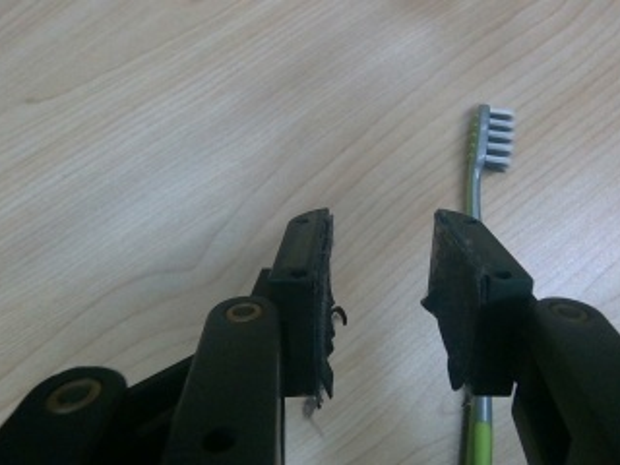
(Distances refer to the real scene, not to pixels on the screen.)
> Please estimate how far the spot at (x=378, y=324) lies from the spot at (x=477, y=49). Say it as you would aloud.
Fourteen centimetres.
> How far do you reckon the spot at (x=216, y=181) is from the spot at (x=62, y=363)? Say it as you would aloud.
Eleven centimetres.
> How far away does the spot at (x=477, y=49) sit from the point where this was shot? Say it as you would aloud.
Nineteen centimetres.
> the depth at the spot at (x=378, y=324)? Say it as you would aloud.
Nineteen centimetres.
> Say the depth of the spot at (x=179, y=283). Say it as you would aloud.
Nineteen centimetres.
